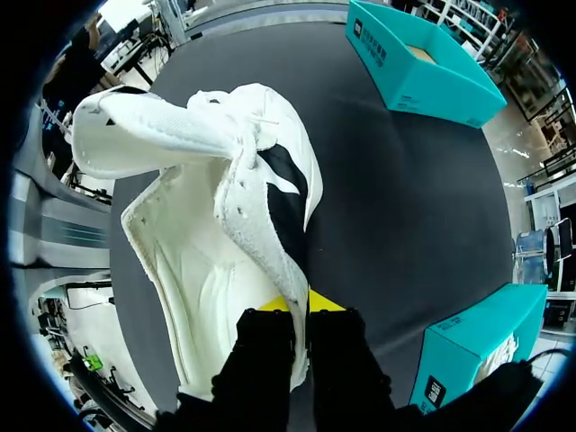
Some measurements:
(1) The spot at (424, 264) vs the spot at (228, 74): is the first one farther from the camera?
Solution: no
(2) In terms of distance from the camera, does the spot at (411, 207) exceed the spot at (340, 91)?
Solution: no
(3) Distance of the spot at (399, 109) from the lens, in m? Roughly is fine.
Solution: Depth: 0.28 m.
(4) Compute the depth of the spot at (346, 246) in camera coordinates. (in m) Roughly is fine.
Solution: About 0.26 m.
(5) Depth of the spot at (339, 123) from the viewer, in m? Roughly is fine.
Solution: I'd estimate 0.29 m.
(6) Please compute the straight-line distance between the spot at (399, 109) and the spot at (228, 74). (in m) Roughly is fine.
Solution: I get 0.39 m.
